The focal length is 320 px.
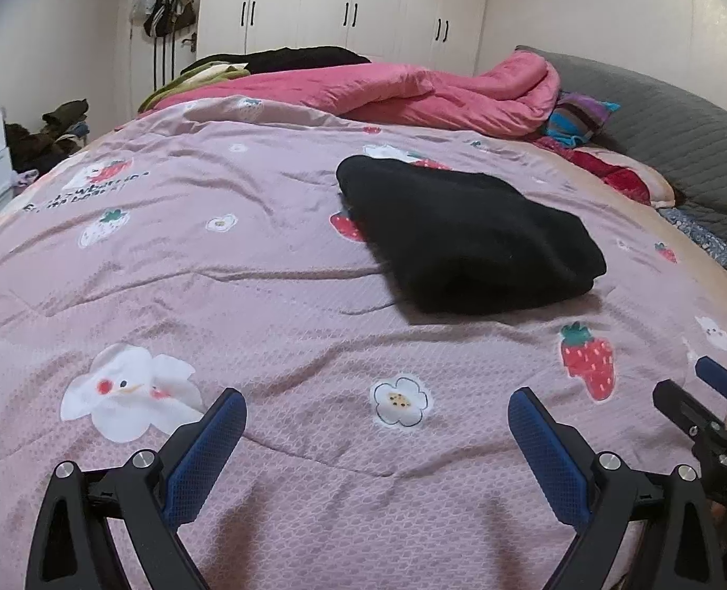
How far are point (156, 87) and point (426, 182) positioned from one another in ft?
11.12

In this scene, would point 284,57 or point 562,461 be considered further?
point 284,57

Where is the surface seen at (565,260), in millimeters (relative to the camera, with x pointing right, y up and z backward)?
(172, 31, -236)

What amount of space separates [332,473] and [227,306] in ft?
0.46

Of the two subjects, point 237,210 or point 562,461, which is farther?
point 237,210

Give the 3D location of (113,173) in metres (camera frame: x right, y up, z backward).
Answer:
(-0.433, 0.212, -0.405)

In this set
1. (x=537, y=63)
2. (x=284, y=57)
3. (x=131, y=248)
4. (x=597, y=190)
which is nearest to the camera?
(x=131, y=248)

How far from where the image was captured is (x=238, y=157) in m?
0.45

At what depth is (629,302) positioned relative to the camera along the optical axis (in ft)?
0.82

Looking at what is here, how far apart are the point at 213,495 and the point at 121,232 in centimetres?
29.0

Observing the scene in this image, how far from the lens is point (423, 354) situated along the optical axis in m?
0.19

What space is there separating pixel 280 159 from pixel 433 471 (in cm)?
47.6

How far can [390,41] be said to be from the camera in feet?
6.80

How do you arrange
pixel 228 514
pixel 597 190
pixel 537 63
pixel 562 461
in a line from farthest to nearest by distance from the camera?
pixel 537 63
pixel 597 190
pixel 228 514
pixel 562 461

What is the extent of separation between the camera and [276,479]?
0.12 m

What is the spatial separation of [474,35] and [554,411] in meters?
3.24

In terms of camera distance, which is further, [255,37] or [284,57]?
[255,37]

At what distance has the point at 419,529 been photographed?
11.0 centimetres

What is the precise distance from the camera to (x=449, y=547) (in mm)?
103

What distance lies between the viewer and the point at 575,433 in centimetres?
7.4

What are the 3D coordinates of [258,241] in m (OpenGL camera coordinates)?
(-0.098, 0.051, -0.290)

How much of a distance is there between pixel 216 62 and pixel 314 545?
1.42 metres

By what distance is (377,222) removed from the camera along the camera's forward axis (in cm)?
27.3
